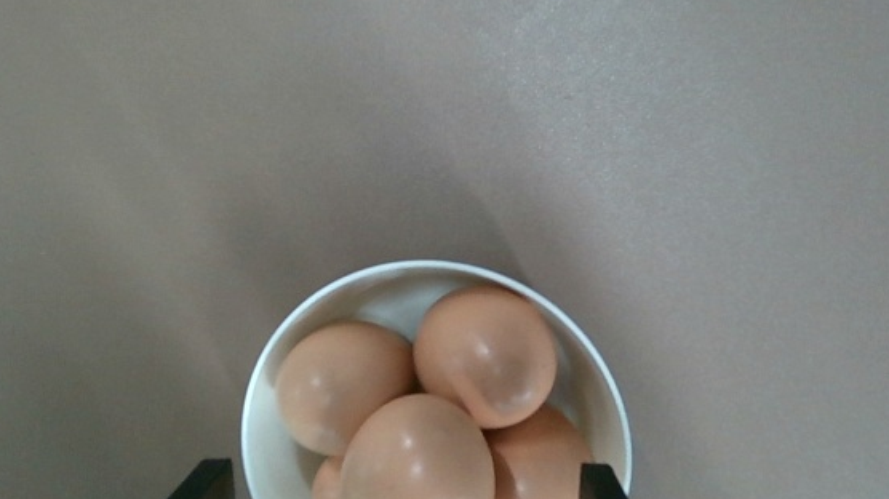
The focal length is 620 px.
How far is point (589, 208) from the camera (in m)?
0.216
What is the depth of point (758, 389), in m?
0.218
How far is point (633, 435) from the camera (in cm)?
22.5
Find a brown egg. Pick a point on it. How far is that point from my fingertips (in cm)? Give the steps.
Where the fingertips would meet: pixel (412, 478), depth: about 16.4 cm
Brown egg: pixel (419, 479), depth: about 15.9 cm
Forward = object depth - fingertip depth = 15.9 - 16.4 = -0.5 cm
Right of the fingertips: about 0.2 cm
Down from the fingertips: about -0.2 cm
Distance = sqrt(forward^2 + right^2 + down^2) = sqrt((-0.5)^2 + 0.2^2 + (-0.2)^2) = 0.6 cm
